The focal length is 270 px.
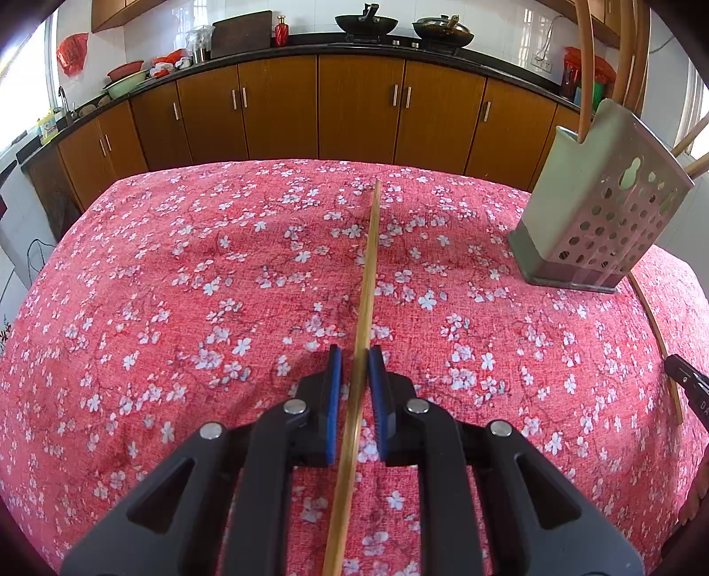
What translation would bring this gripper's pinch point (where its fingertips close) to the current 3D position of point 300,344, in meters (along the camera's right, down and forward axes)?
(-0.026, -0.007, 0.003)

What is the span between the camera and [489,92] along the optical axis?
892 mm

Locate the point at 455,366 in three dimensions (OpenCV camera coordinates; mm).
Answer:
(53, 39, 129)

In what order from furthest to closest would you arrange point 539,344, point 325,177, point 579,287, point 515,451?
point 325,177 → point 579,287 → point 539,344 → point 515,451

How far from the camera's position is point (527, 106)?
0.892m

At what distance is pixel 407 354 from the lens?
13.3cm

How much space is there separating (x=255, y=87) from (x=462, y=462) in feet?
4.663

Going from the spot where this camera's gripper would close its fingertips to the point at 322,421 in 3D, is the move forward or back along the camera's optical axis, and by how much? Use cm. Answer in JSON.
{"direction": "back", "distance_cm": 5.6}

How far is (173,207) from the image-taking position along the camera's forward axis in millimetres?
207

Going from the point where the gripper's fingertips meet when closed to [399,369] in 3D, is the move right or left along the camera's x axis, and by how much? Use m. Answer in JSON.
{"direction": "right", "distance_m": 0.023}

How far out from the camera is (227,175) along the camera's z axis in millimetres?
239

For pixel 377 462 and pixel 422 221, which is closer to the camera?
pixel 377 462

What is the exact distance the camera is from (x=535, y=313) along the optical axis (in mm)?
151

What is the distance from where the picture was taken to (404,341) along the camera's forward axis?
0.451 ft

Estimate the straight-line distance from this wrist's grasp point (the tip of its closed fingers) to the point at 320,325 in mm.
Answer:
25

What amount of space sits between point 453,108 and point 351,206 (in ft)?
3.923

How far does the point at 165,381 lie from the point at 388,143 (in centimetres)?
133.9

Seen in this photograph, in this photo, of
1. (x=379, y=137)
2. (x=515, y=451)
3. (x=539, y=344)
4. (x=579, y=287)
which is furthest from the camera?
(x=379, y=137)

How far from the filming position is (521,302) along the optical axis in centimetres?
15.6

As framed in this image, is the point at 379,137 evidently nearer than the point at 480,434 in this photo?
No

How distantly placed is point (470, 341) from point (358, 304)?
66mm

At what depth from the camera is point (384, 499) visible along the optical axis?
8.8cm

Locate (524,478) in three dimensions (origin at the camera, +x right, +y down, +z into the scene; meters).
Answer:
(0.045, 0.050, 0.048)

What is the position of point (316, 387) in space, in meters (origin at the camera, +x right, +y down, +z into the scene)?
(-0.013, 0.034, 0.091)

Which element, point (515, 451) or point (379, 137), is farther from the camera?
point (379, 137)

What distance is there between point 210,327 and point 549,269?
22.6 centimetres

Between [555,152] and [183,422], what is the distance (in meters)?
0.267
